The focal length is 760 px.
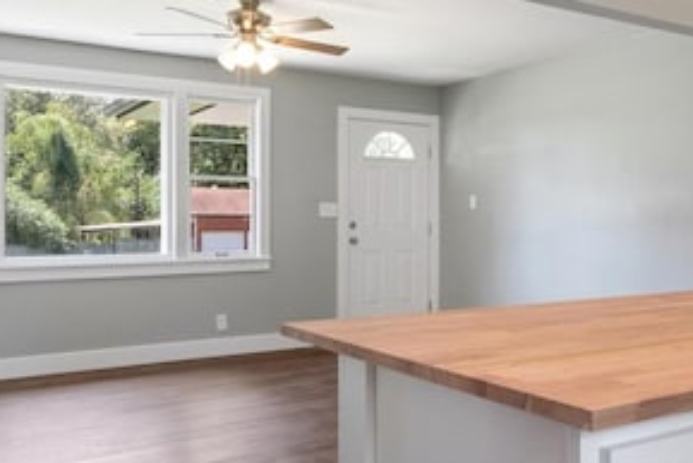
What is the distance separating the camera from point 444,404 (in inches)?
49.5

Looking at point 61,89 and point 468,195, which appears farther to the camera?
point 468,195

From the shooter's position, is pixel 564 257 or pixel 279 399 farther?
pixel 564 257

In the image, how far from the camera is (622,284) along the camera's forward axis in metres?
5.32

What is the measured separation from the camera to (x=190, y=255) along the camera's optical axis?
20.0 ft

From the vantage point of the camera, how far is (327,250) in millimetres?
6669

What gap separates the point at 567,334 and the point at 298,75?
521cm

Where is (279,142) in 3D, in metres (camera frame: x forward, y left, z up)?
(6.40, 0.53, 0.74)

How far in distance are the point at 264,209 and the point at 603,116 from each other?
2.80 m

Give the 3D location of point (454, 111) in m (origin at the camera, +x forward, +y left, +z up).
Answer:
(6.98, -1.02, 1.11)

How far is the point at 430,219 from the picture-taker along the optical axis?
714 cm

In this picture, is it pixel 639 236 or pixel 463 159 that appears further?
pixel 463 159

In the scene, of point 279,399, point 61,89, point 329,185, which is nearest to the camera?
point 279,399

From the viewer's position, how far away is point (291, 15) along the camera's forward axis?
15.4 feet

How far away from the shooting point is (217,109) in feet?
20.4

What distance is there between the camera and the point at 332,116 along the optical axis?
660 centimetres

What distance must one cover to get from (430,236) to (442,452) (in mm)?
5937

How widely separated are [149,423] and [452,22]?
2967mm

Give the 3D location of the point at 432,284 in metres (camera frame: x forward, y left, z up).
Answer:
(7.16, -0.84, -0.50)

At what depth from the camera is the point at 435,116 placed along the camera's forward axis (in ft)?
23.3

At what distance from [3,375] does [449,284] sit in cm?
371

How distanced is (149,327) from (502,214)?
9.78 ft

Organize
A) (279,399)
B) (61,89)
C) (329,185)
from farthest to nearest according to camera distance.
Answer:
(329,185), (61,89), (279,399)
